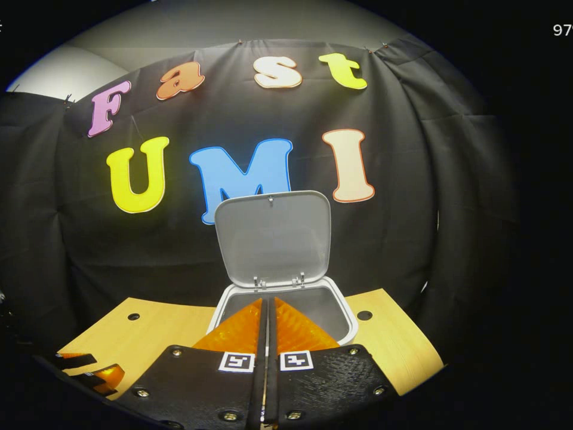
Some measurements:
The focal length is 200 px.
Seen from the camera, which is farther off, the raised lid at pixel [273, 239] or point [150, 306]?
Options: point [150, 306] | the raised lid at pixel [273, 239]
point [150, 306]
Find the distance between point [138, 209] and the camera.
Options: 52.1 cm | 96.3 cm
52.1 cm
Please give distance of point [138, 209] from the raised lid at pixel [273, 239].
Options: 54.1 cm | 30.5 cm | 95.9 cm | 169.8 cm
54.1 cm
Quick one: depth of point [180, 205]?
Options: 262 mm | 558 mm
558 mm
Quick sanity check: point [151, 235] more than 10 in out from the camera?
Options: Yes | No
Yes
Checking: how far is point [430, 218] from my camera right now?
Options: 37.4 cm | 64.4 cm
64.4 cm
